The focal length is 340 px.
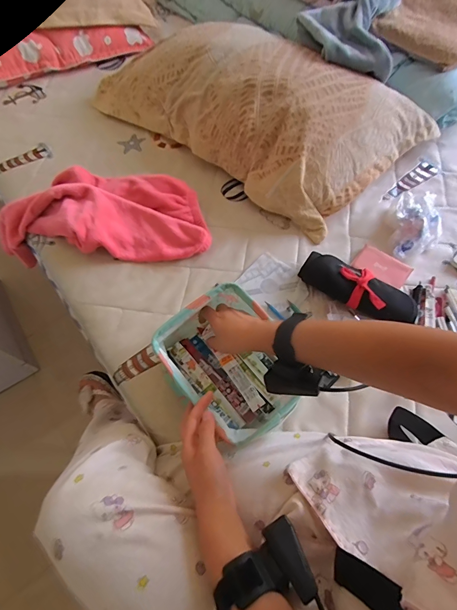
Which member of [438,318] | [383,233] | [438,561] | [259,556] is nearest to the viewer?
[438,561]

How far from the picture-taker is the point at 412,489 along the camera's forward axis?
14.80 inches

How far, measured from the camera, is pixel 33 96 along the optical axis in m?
0.920

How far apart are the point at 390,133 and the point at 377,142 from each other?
4.3cm

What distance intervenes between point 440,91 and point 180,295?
75.0 centimetres

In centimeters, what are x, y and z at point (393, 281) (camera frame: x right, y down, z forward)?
(31.5, -4.5, 64.9)

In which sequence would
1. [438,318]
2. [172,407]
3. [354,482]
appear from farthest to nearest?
[438,318] > [172,407] > [354,482]

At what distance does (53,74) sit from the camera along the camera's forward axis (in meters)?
0.960

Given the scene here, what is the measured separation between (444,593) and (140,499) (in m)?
0.284

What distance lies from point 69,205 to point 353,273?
559 mm

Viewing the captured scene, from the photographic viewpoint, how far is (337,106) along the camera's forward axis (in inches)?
26.33

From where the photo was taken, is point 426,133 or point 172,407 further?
point 426,133

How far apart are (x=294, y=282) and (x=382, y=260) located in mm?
175

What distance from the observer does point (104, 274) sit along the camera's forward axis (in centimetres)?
67.3

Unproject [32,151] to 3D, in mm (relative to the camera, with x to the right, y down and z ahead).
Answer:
(-480, -377, 831)

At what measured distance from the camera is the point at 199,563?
345mm

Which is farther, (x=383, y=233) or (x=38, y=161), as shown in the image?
(x=38, y=161)

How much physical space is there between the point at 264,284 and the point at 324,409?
24.9cm

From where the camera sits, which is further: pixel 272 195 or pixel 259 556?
pixel 272 195

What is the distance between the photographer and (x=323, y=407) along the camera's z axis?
1.907ft

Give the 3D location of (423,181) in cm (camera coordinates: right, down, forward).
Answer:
(44.5, -28.1, 77.4)

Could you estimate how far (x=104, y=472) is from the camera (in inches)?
15.97

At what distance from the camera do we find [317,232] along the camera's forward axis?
70.7 centimetres
